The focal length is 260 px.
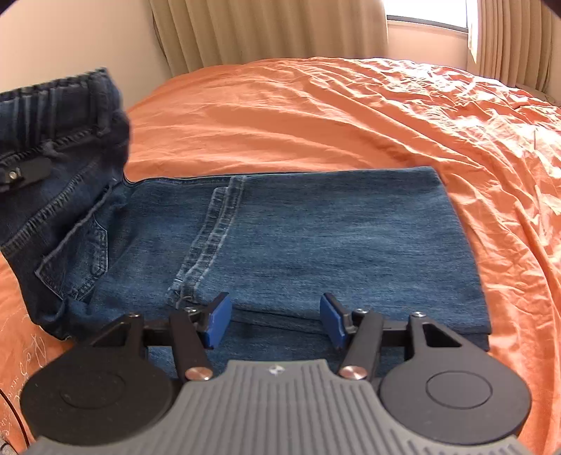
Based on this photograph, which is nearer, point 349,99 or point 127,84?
point 349,99

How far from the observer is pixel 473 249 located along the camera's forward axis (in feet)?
0.68

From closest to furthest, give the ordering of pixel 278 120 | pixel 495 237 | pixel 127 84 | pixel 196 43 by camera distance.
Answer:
pixel 495 237, pixel 278 120, pixel 127 84, pixel 196 43

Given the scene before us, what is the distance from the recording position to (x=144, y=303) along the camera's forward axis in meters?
0.21

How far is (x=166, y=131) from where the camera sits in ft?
1.61

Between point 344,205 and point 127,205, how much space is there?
27.7 centimetres

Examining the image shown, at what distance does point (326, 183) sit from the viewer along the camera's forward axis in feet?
0.95

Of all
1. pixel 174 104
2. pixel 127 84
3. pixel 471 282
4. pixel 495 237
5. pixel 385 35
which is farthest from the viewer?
pixel 127 84

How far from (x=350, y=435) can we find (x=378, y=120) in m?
0.45

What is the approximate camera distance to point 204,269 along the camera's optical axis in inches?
9.13

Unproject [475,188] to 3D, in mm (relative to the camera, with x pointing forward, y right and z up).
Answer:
(250, 242, 56)

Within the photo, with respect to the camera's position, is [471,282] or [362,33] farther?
[362,33]

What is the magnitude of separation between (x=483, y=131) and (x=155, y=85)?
1770 millimetres

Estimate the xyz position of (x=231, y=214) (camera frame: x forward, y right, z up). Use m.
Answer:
(0.285, -0.049, 0.022)

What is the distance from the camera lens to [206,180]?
329 mm

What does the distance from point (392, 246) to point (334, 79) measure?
21.38 inches

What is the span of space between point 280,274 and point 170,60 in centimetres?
183.4

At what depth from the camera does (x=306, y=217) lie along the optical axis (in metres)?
0.27

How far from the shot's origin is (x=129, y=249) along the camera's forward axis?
0.868 ft

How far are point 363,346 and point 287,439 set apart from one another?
0.04m

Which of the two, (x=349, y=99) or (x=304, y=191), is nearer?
(x=304, y=191)

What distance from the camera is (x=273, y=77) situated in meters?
0.67

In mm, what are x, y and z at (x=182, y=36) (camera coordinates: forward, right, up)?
(1261, -611, 1283)
